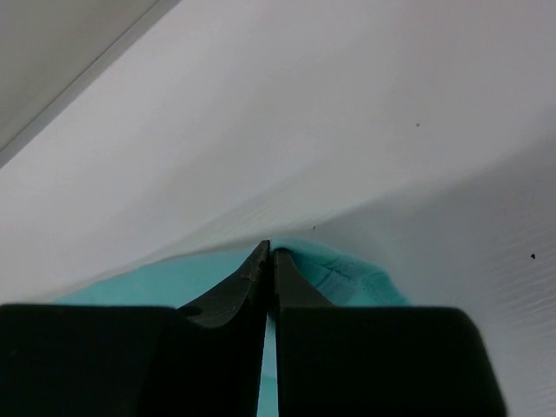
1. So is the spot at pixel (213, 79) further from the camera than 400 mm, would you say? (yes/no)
No
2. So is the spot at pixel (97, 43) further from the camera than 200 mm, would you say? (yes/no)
Yes
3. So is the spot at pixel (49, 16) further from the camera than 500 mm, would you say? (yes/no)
No
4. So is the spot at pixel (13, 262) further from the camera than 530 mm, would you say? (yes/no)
No
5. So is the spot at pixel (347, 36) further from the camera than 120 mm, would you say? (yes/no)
Yes
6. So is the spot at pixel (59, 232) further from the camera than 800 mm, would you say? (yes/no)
No
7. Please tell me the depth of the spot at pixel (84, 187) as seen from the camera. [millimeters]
Approx. 326 mm
